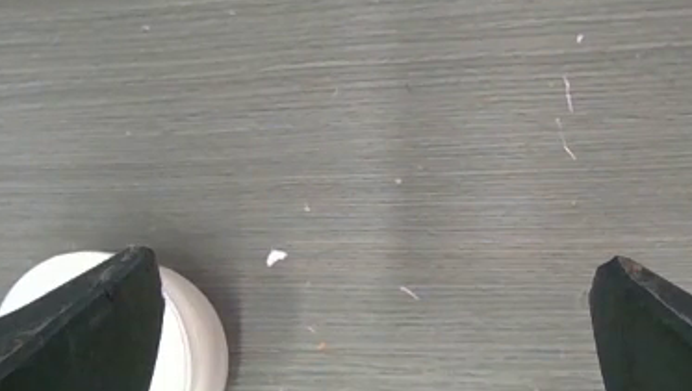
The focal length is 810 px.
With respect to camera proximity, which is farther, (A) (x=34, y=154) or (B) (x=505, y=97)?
(A) (x=34, y=154)

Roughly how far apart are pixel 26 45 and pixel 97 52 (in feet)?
0.131

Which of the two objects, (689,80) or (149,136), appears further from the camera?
(149,136)

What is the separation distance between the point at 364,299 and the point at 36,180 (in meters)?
0.178

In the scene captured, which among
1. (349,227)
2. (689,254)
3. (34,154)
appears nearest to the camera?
(689,254)

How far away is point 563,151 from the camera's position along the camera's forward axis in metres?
0.351

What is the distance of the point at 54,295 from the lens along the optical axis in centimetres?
12.4

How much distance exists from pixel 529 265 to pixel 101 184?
21.1 centimetres

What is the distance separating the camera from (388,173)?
369 millimetres

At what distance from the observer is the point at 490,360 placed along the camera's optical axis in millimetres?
354

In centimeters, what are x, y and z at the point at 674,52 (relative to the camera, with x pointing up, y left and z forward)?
(6.2, -14.4, 34.1)

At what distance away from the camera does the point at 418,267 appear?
1.193ft

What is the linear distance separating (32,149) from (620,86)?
287mm

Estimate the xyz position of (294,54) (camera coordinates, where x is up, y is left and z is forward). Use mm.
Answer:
(67, 24, 382)

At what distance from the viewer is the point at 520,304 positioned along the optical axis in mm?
352

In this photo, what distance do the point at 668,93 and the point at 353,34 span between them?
0.145 meters

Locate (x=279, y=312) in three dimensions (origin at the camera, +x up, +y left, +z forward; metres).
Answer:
(-0.054, 0.030, 0.378)

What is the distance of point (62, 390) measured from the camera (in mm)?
107

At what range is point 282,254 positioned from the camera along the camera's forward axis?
0.379 meters

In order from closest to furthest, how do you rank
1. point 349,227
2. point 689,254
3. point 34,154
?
point 689,254 → point 349,227 → point 34,154

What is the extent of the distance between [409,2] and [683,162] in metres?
0.142

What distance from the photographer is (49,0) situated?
1.357 feet
